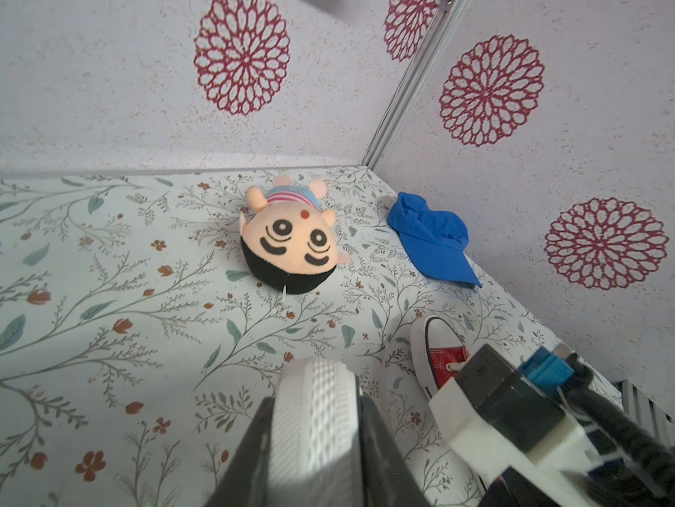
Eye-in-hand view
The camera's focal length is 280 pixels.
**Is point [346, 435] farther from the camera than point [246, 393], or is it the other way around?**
From the camera's viewpoint, the farther of point [346, 435] and point [246, 393] is point [246, 393].

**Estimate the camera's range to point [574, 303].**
Measured from the camera, point [574, 303] is 639 millimetres away.

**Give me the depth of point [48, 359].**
The camera sees point [48, 359] at a depth of 214 millimetres.

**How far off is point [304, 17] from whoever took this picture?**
Point [304, 17] has a depth from the camera of 466 millimetres.

